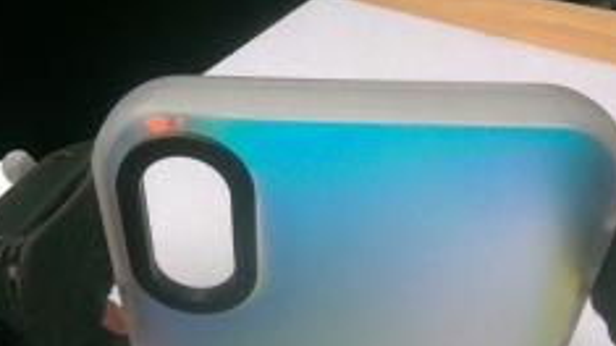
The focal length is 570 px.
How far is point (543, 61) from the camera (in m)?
0.42
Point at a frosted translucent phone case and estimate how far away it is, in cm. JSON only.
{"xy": [431, 195], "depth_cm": 7.3}
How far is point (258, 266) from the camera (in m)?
0.08
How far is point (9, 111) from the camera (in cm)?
94.5
